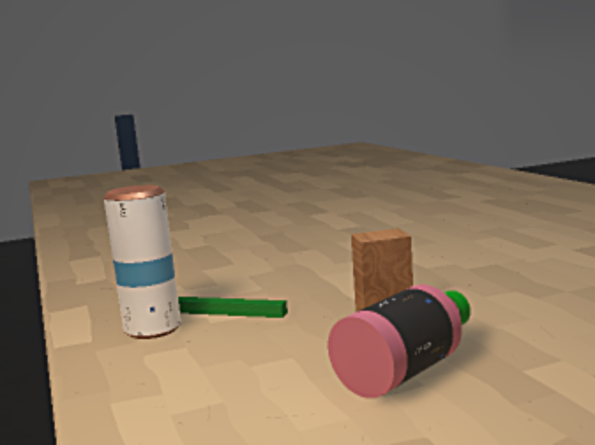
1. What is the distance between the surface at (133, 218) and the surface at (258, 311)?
5.9 inches
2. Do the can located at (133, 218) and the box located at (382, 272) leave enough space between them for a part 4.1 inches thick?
Yep
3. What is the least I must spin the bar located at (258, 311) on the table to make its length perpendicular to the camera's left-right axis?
69°
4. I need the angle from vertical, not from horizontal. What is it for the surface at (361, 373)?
0°
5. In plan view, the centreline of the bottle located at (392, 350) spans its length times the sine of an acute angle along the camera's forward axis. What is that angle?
46°
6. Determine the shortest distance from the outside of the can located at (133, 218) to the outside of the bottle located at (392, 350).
7.7 inches
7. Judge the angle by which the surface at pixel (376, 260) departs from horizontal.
90°
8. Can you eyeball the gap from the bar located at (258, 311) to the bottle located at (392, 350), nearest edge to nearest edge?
5.5 inches
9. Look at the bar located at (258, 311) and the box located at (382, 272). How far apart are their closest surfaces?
2.7 inches
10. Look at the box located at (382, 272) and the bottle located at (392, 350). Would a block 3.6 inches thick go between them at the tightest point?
Nope
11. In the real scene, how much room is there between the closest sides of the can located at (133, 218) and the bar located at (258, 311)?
0.8 inches
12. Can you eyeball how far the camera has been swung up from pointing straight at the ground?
78°
